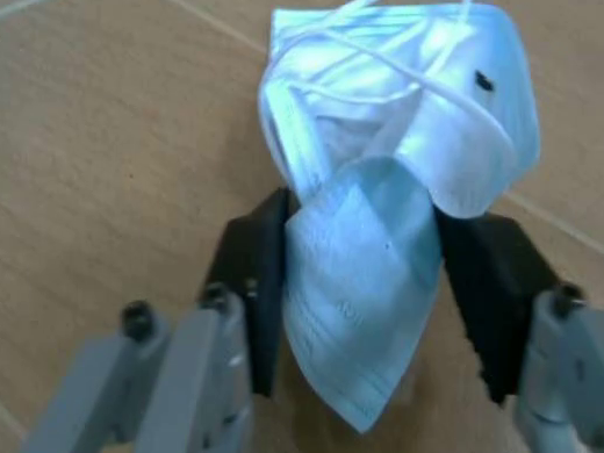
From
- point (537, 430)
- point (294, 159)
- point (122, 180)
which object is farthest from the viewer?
point (122, 180)

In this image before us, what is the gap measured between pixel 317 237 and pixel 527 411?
0.209ft

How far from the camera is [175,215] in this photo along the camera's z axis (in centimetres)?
16.5

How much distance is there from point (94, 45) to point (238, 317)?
6.37 inches

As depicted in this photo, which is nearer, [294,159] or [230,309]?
[230,309]

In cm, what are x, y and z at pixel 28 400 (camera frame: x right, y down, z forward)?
(-10.8, 5.1, 15.7)

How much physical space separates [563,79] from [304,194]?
120 mm

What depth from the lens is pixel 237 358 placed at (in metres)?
0.087

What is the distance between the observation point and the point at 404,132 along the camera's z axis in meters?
0.121

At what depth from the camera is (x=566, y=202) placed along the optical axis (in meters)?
0.143

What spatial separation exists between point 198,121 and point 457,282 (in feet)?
0.403

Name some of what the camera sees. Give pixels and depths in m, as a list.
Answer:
- crumpled light-blue face mask (385, 127): 0.131 m

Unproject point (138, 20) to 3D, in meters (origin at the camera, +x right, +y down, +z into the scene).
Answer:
(-0.082, -0.078, 0.192)

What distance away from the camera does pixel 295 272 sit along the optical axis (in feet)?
0.382

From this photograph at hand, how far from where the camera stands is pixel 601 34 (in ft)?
0.510

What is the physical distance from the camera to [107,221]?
0.556 feet

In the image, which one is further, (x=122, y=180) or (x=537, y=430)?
(x=122, y=180)

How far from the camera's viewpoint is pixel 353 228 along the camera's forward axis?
11.4 cm
